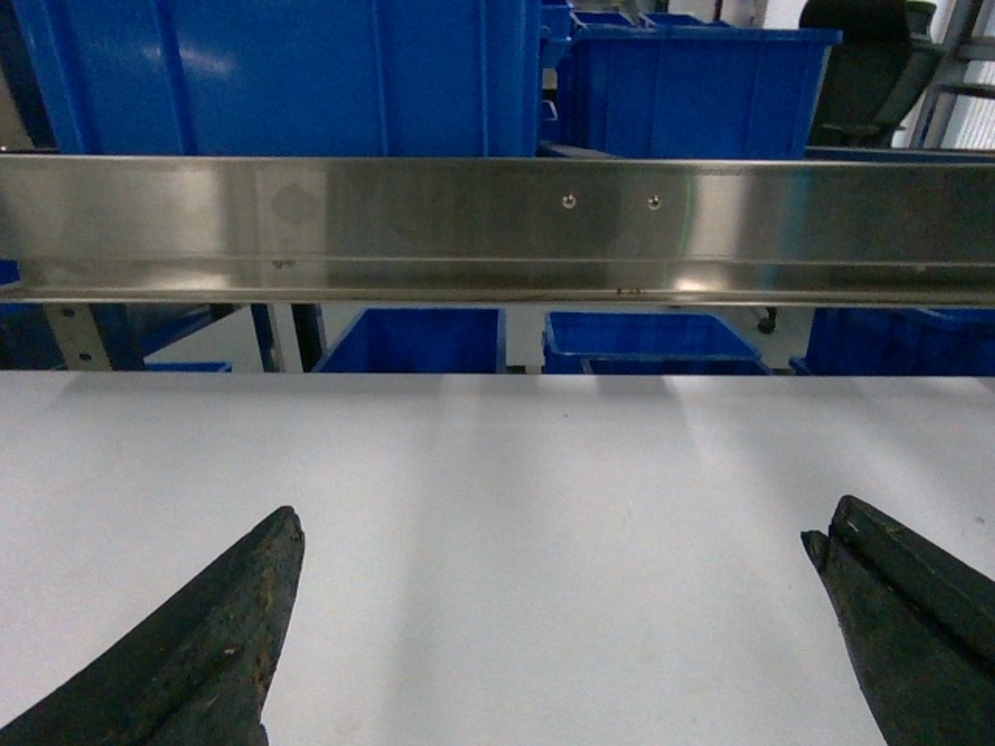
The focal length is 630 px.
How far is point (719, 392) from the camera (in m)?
0.516
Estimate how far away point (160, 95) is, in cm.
39.4
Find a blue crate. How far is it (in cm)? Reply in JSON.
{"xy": [140, 76], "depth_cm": 39.1}
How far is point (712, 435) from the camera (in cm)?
46.4
